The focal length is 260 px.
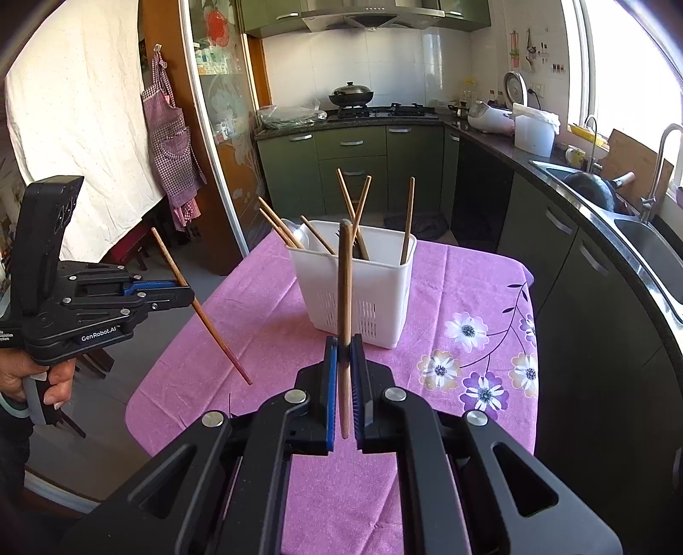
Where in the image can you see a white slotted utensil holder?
(357,290)

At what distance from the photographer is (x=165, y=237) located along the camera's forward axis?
6.925ft

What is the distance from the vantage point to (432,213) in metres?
1.912

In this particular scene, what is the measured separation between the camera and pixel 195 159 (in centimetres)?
112.9

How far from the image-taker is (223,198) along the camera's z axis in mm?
1262

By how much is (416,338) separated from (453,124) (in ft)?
4.993

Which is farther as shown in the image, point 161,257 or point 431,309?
point 161,257

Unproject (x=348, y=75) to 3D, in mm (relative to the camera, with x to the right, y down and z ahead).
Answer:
(78, -1675, 1654)

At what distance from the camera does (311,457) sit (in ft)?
0.857

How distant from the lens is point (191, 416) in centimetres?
30.4

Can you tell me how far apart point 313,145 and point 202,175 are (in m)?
0.776

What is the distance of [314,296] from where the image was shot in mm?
343

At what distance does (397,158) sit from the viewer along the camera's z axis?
1639mm

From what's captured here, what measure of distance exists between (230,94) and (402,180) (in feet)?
4.316

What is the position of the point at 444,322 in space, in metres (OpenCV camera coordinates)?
(0.165, 0.064, 0.386)

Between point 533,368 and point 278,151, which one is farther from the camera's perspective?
point 278,151

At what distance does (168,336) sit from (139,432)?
4.337ft

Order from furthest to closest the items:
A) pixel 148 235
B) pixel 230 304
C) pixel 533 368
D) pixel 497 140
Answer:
pixel 148 235
pixel 497 140
pixel 230 304
pixel 533 368
